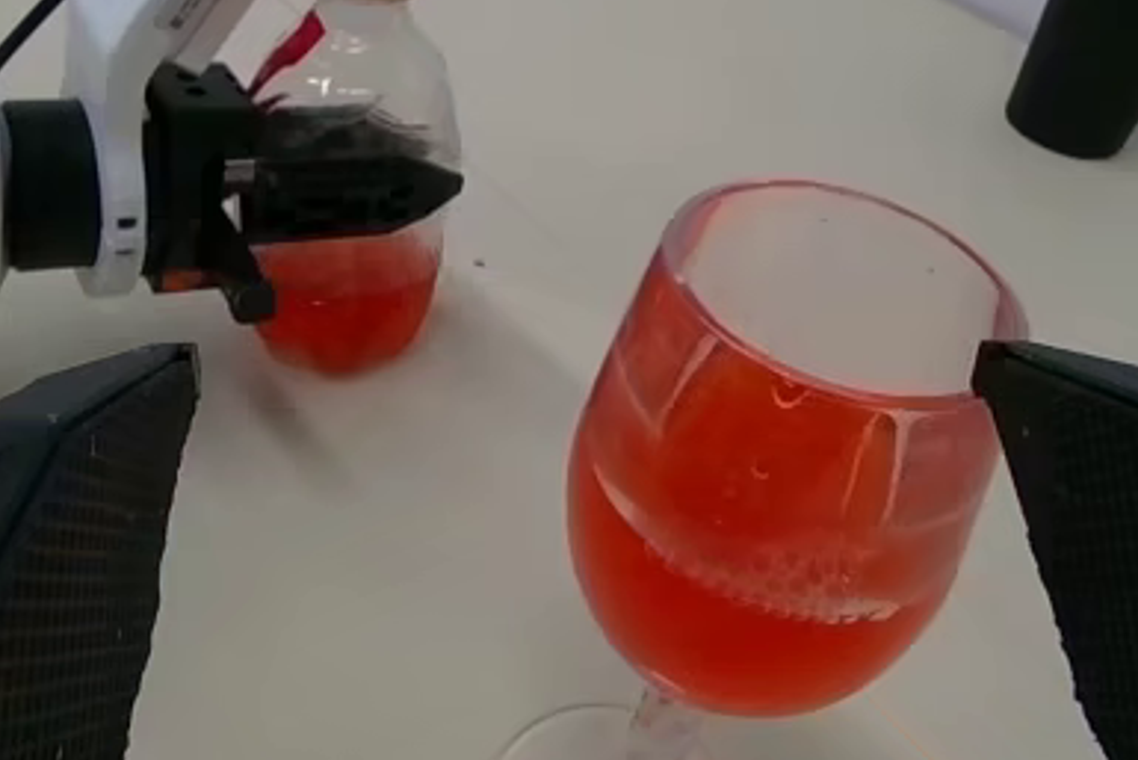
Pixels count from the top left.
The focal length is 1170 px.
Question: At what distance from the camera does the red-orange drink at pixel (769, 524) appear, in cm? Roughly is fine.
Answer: 17 cm.

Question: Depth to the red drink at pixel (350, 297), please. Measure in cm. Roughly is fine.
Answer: 37 cm.

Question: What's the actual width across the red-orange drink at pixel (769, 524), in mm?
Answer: 62 mm.

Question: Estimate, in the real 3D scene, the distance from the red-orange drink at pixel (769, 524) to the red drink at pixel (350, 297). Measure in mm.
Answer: 218 mm.

